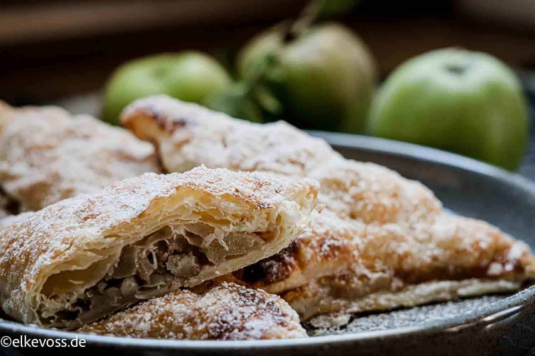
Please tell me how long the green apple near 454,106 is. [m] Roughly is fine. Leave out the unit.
0.08

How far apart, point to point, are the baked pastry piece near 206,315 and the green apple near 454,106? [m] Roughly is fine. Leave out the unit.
0.25

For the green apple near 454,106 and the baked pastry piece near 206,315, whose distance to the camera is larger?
green apple

